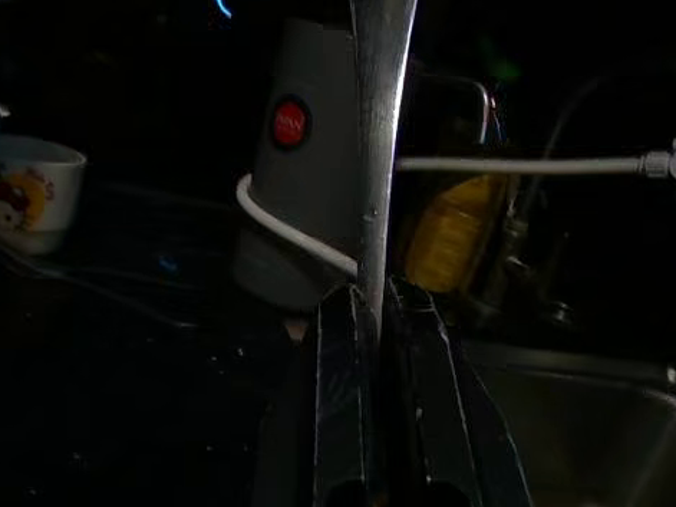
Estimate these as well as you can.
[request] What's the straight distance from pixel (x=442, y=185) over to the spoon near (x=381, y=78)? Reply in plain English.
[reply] About 48.7 centimeters, straight-line.
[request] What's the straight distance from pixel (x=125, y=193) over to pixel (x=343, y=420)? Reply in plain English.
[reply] About 51.4 centimeters, straight-line.
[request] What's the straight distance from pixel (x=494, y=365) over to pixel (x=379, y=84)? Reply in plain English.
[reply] About 53.9 centimeters, straight-line.
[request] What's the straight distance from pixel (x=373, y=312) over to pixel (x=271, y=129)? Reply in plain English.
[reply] About 40.9 centimeters, straight-line.
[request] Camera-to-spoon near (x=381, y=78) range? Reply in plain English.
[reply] Depth: 10.0 centimeters.
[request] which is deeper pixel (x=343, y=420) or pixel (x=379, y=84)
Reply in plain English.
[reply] The farther one is pixel (x=379, y=84).
